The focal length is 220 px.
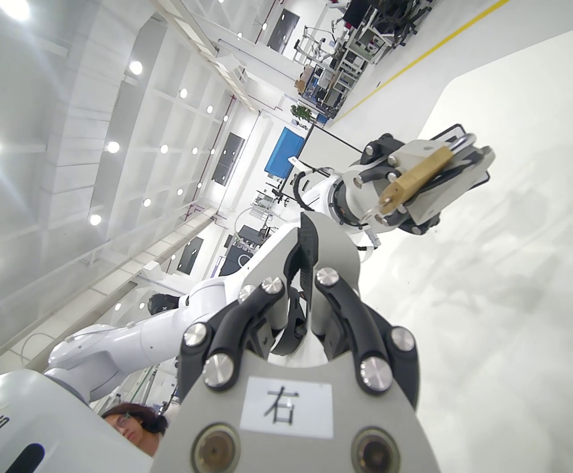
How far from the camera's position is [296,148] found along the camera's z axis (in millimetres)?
2094

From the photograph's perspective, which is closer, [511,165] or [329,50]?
[511,165]

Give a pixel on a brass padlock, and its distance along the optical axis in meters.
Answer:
(419, 173), 0.122 meters

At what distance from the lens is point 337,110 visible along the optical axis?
5569mm

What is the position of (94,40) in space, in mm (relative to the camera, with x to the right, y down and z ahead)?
(-2312, -2120, 2158)

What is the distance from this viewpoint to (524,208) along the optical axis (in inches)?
9.55

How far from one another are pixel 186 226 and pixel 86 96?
3895mm

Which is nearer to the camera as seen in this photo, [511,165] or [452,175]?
[452,175]

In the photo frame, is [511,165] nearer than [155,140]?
Yes

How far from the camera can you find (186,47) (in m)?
3.61

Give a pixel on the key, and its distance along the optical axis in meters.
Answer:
[382,206], 0.143 meters

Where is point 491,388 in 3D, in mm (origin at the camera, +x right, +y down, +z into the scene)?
(207, 172, 200)

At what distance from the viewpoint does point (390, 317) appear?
1.262 ft

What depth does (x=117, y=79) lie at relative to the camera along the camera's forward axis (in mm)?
2664

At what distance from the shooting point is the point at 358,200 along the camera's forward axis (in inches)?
8.62

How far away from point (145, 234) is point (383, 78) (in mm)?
5864

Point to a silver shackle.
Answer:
(463, 140)

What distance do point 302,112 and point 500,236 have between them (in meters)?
5.90

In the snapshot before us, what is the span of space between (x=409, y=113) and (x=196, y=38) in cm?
360.2

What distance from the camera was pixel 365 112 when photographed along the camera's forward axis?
12.832 ft
